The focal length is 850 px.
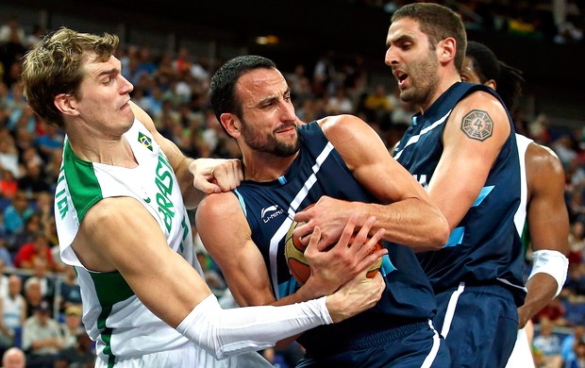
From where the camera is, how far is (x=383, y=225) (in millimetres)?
3586

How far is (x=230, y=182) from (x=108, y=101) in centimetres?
68

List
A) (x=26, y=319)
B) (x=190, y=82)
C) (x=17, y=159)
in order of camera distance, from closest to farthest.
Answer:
1. (x=26, y=319)
2. (x=17, y=159)
3. (x=190, y=82)

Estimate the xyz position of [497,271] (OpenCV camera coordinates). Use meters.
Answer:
(1.03, 0.44, 4.27)

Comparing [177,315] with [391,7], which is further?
[391,7]

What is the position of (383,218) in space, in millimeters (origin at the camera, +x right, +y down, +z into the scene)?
(384, 145, 3596)

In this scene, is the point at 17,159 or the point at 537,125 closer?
the point at 17,159

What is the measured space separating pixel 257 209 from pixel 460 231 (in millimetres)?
1088

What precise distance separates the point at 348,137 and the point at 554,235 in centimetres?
192

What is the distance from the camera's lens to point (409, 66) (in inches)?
186

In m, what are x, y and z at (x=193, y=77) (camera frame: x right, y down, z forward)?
(-2.06, -2.22, 17.84)

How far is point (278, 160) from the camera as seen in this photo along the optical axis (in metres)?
4.00

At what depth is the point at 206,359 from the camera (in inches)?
159

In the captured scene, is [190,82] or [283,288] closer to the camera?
[283,288]

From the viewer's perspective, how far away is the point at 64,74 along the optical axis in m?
3.88

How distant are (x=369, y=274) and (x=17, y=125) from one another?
35.1ft

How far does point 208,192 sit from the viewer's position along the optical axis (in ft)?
13.0

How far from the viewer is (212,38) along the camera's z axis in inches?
853

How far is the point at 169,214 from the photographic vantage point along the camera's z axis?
13.0 ft

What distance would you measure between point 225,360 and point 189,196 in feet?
3.10

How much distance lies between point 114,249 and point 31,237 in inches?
321

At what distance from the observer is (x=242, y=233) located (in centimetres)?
383

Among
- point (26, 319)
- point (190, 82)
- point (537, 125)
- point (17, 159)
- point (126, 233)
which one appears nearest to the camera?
point (126, 233)
